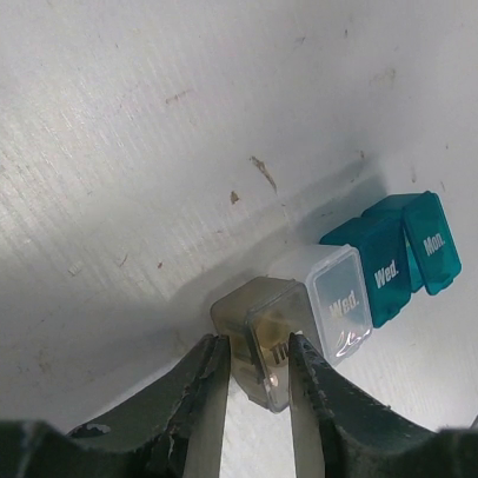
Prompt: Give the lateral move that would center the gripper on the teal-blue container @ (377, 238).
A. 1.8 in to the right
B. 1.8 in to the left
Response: A.

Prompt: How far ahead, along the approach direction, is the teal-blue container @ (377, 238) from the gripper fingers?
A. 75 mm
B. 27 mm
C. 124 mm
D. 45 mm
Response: D.

